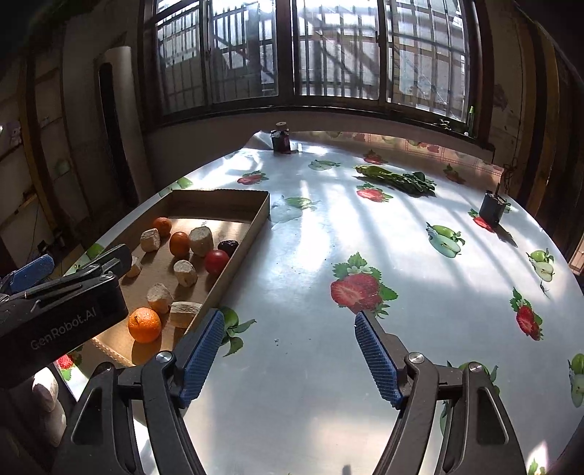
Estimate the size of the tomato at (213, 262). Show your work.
Actual span ≈ 2.9 cm
Opposite edges: (207, 271), (222, 250)
Span in pixels = sqrt((222 - 207)^2 + (271 - 250)^2) = 26 px
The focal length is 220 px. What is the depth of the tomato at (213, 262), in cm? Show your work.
Depth = focal length * actual span / span in pixels = 220 * 2.9 / 26 = 24.5 cm
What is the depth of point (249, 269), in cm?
25.9
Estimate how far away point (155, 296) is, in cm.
19.7
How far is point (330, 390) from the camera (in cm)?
15.0
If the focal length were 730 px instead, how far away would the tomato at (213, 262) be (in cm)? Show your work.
Depth = focal length * actual span / span in pixels = 730 * 2.9 / 26 = 81.4 cm
